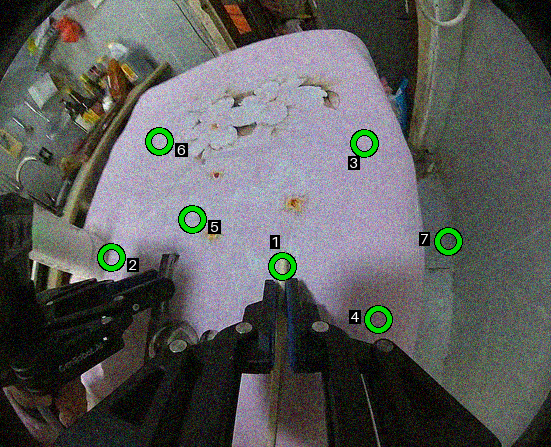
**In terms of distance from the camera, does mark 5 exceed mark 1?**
yes

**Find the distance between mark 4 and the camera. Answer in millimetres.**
102 mm

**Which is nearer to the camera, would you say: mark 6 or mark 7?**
mark 6

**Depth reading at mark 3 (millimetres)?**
142 mm

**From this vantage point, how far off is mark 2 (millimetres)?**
203 mm

